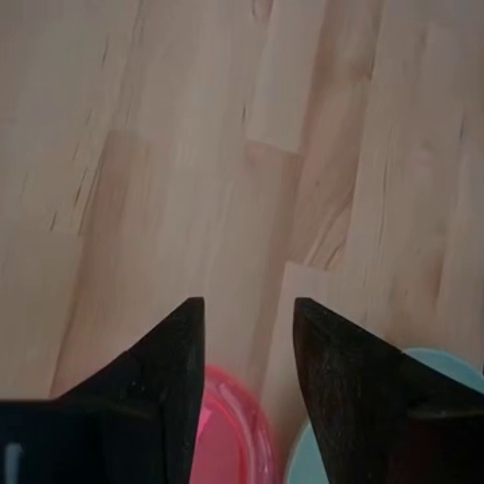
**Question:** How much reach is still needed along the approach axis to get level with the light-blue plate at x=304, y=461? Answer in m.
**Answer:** Around 0.135 m to go.

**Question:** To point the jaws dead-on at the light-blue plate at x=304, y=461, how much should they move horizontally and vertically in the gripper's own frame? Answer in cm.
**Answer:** You'd move 5.0 cm to the right and 18.8 cm down.

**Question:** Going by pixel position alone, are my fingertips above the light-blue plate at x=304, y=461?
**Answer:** Yes.

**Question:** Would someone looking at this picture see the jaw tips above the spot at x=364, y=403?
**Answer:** Yes.

